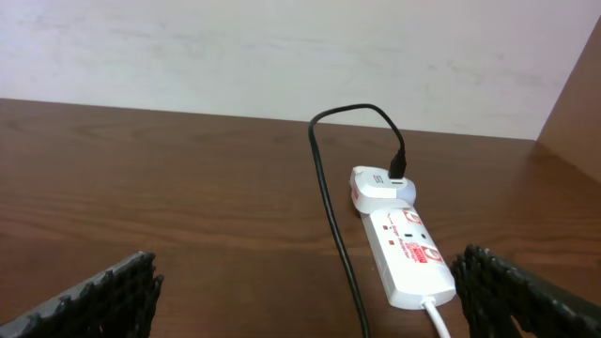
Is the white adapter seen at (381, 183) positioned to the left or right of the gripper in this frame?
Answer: right
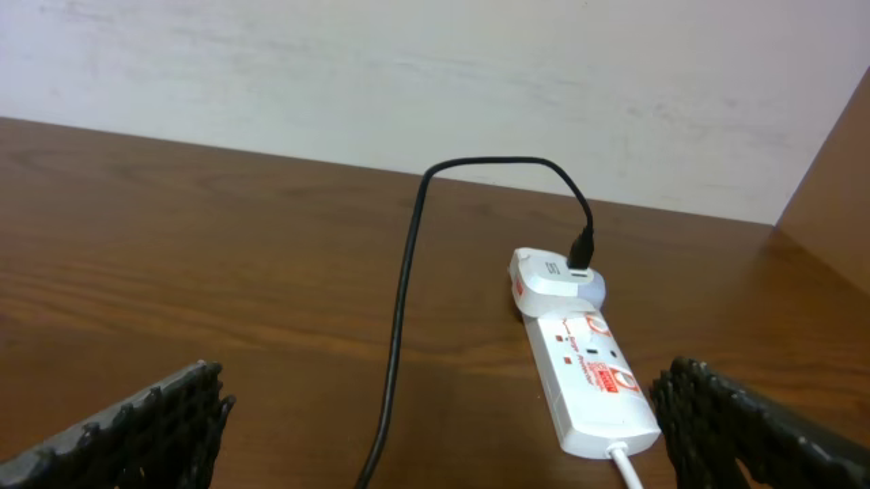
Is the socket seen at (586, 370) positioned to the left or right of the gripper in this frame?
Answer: right
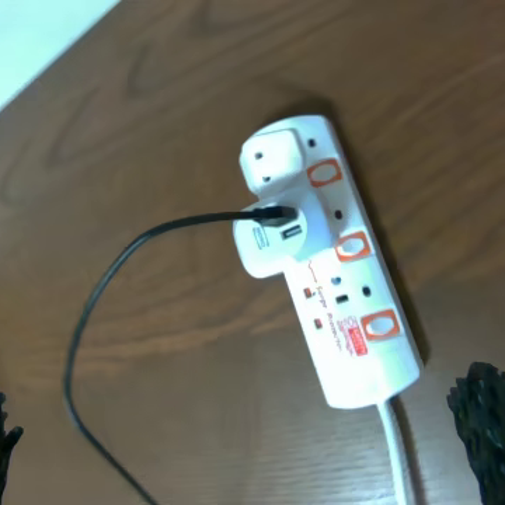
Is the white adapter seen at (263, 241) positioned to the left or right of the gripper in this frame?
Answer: right
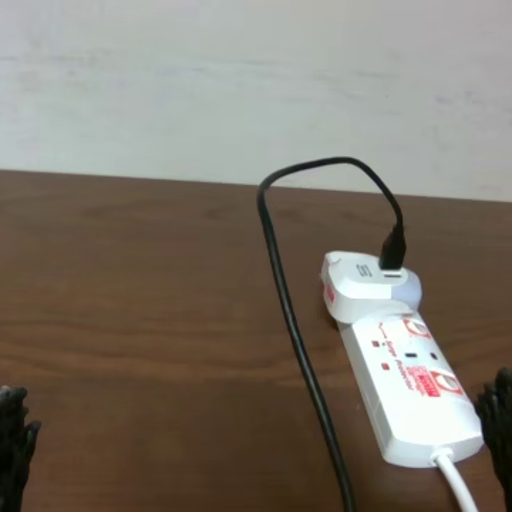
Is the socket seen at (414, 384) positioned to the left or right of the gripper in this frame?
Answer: right
